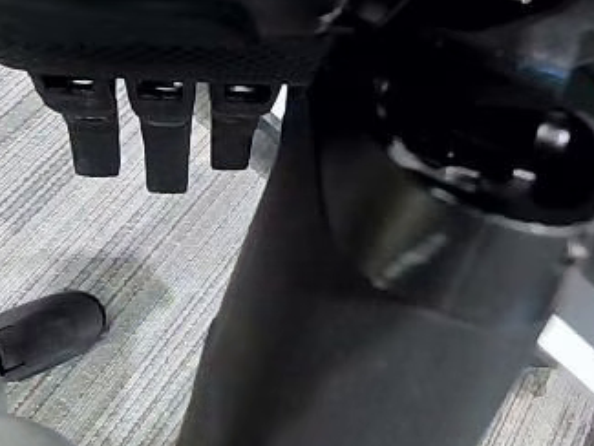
Q1. Give me the range from the camera to the surface at column 174, row 412. (in millimetres) Return JSON.
A1. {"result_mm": 618}

Q2. Report the depth value at the surface at column 35, row 6. (in millimetres) Return JSON.
A2. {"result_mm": 57}

Q3. What is the direct line distance between the surface at column 335, row 373 and the surface at column 174, row 412 (millimetres)? Return JSON.
A3. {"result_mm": 590}

Q4. depth of the surface at column 556, row 61
(in millimetres) Return JSON.
A4. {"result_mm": 70}

Q5. What's the 3D distance the surface at column 532, row 77 to the surface at column 490, row 194 (millimetres)? Return JSON.
A5. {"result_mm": 18}

Q6. Which is further into the scene, the surface at column 265, row 426 or the surface at column 490, row 194? Return JSON.
A6. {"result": "surface at column 265, row 426"}

Q7. I'd like the distance from the camera to the surface at column 532, row 77. (in millimetres) Return JSON.
A7. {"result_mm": 71}

Q8. From the surface at column 556, row 61, how far is the surface at column 265, row 426 (millimetres)? Return JSON.
A8. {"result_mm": 64}

